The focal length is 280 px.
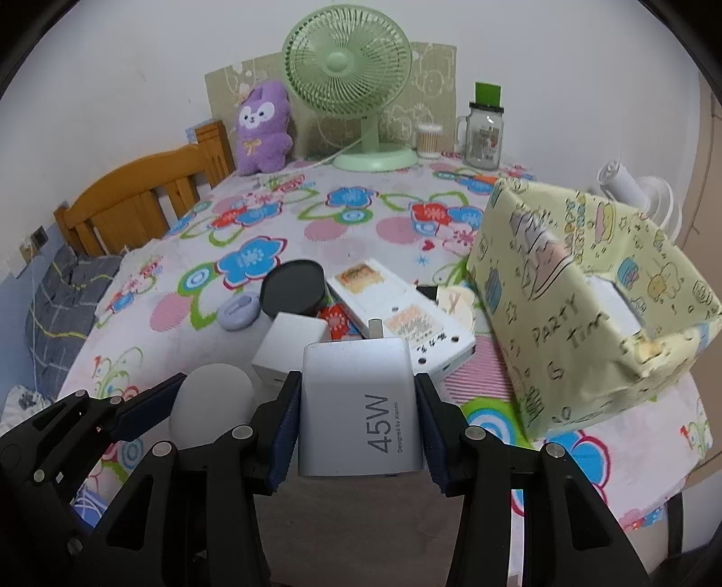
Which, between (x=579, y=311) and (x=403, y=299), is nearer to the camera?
(x=579, y=311)

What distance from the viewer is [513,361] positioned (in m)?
0.15

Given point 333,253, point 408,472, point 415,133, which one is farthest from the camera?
point 415,133

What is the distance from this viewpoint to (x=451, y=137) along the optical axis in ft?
1.78

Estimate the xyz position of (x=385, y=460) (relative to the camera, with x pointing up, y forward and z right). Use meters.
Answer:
(-0.051, 0.084, 0.009)

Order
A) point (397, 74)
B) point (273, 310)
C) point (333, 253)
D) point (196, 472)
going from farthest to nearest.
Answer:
point (397, 74) > point (333, 253) > point (273, 310) > point (196, 472)

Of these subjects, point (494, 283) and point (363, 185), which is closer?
point (494, 283)

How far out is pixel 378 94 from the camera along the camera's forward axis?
341mm

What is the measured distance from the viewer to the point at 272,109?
45.2 cm

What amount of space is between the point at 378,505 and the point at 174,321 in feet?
0.79

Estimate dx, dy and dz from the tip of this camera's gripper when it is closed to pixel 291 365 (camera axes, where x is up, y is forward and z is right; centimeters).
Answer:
(0.3, 3.3, -4.1)

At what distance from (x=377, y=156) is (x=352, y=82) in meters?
0.17

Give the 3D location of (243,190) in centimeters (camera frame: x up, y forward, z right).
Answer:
(22.6, 46.2, -21.9)

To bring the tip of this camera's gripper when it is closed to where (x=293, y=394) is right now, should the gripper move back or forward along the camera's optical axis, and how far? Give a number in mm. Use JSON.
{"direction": "back", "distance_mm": 31}

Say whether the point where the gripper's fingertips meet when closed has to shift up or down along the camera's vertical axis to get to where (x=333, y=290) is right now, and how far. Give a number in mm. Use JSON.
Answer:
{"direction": "up", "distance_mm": 51}

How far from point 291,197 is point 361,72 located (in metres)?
0.23

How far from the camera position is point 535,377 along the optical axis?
12.6cm

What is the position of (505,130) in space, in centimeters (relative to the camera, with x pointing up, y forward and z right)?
(43.8, 50.8, 36.0)

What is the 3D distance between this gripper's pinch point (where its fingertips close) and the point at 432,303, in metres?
0.07

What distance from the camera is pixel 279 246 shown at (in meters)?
0.30

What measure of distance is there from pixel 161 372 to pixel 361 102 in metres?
0.45

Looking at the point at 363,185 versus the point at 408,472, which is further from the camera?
the point at 363,185

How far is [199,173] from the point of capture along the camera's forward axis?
60.8 cm

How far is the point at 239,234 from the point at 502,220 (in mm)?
310

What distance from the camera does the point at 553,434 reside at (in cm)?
11.8

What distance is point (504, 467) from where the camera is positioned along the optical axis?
5.8cm

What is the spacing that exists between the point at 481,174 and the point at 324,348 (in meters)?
0.50
